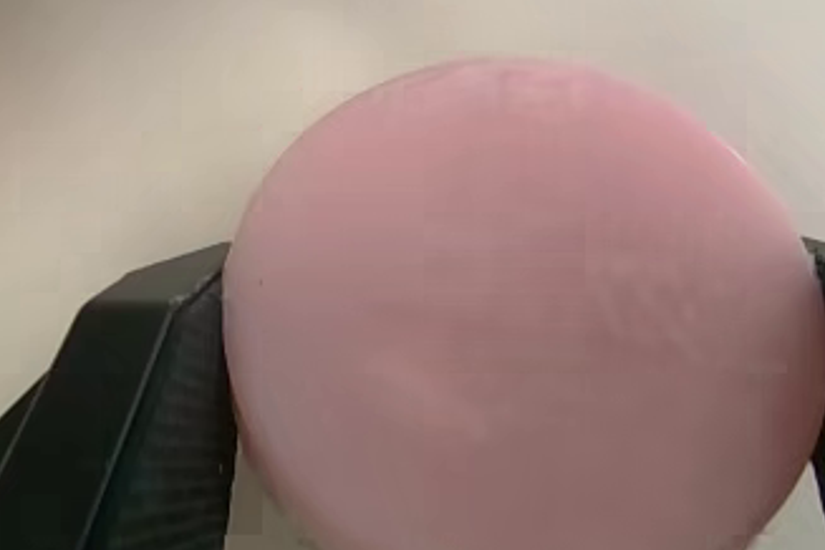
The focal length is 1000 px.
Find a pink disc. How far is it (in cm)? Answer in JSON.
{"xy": [528, 321], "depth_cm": 7.9}
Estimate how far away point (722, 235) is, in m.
0.083
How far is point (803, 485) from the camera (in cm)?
9.2
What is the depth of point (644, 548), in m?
0.073
